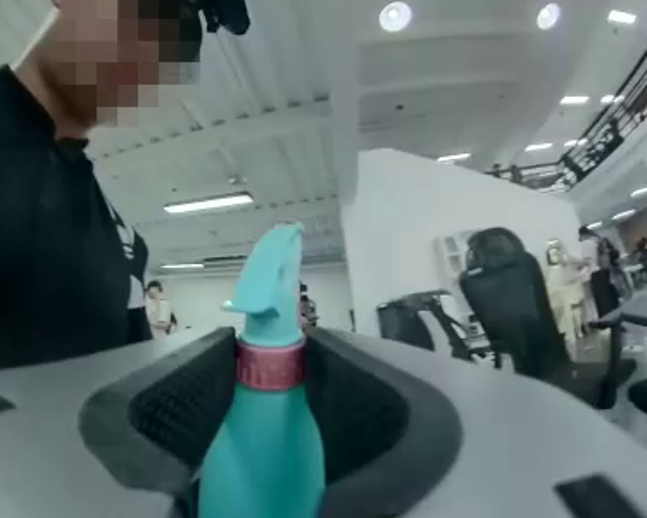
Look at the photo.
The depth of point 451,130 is 18 ft.
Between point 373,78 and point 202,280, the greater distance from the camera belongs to point 202,280.
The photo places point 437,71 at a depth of 14 ft.
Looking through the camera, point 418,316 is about 8 ft away.
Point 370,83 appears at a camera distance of 14 ft.
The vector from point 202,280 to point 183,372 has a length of 24 ft.
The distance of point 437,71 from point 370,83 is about 5 ft.
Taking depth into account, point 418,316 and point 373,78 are 14 ft apart.
